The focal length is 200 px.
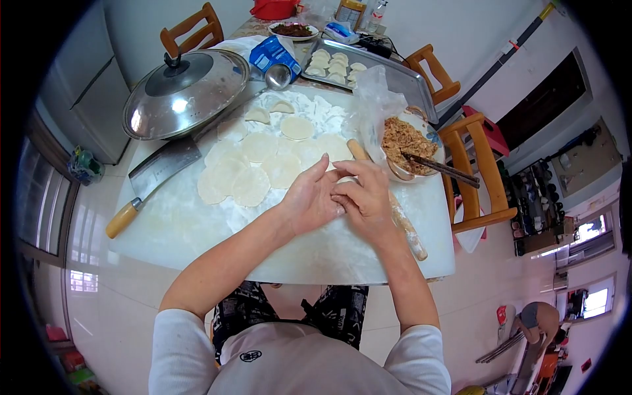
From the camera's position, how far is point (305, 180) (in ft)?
0.884

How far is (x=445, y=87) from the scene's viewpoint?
63.7cm

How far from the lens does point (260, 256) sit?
26.8 centimetres

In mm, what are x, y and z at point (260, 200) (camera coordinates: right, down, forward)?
(-114, -13, 336)

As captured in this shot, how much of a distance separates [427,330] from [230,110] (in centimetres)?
59.5

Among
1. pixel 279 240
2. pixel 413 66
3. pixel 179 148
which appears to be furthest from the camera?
pixel 413 66

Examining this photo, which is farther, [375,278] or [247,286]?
[247,286]

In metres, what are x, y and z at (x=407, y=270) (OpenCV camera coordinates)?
(0.135, 0.105, 0.309)

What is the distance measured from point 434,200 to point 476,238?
1090 millimetres

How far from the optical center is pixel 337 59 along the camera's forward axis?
546 mm

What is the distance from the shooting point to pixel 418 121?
1.405ft

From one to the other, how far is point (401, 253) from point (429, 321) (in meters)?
0.150

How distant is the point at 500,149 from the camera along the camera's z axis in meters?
1.108

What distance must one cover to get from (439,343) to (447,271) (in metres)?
0.184

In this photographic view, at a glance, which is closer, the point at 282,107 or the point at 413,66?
the point at 282,107

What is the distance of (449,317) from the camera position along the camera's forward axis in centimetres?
135.6

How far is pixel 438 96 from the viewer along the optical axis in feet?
2.175

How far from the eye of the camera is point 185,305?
20.0 cm

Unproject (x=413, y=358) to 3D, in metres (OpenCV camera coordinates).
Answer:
(0.137, 0.237, 0.232)

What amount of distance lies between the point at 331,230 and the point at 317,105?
304 millimetres

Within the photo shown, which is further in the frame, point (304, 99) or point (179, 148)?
point (304, 99)

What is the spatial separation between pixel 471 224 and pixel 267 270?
60.0 centimetres

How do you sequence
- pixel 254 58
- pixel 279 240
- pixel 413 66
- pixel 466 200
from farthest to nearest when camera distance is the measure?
1. pixel 413 66
2. pixel 466 200
3. pixel 254 58
4. pixel 279 240
